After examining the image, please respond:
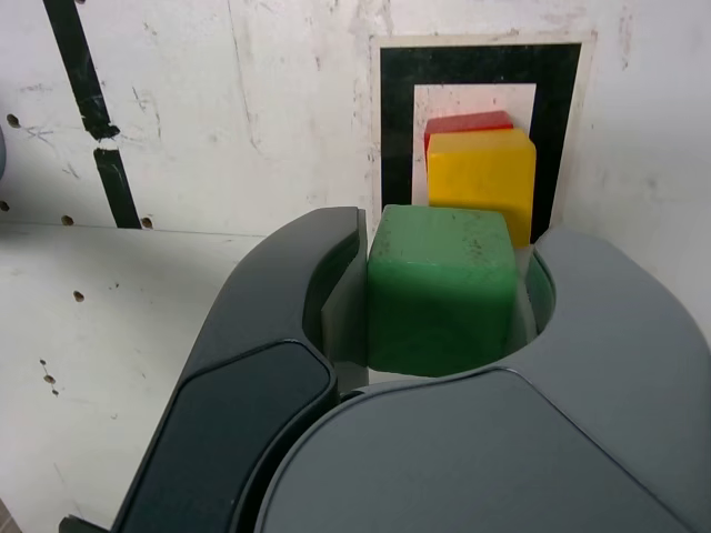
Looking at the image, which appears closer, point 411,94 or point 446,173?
point 446,173

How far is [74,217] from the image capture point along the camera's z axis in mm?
308

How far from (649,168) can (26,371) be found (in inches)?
20.10

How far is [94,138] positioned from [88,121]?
10 millimetres

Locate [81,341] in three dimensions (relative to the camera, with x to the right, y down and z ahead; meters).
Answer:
(-0.231, 0.063, 0.367)

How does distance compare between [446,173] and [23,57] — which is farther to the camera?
[23,57]

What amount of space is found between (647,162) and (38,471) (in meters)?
0.624

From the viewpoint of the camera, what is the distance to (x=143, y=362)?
0.364 meters

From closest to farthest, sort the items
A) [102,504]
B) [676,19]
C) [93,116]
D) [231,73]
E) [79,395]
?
[676,19] → [231,73] → [93,116] → [79,395] → [102,504]

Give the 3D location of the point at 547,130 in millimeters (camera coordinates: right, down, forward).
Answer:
(101, -71, 223)

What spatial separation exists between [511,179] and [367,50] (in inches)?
4.45

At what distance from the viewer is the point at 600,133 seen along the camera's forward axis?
21.9 cm

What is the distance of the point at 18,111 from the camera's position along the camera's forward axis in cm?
27.8

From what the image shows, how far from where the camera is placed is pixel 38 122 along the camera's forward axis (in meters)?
0.279

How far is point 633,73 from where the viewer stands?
0.204m

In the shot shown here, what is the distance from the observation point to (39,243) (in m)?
0.326

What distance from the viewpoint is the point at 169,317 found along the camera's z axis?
335 mm

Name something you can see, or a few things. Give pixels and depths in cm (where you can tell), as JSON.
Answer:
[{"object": "yellow cube", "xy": [482, 178], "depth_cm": 16.1}, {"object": "green cube", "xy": [442, 289]}, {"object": "red cube", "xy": [466, 122], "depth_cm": 20.7}]
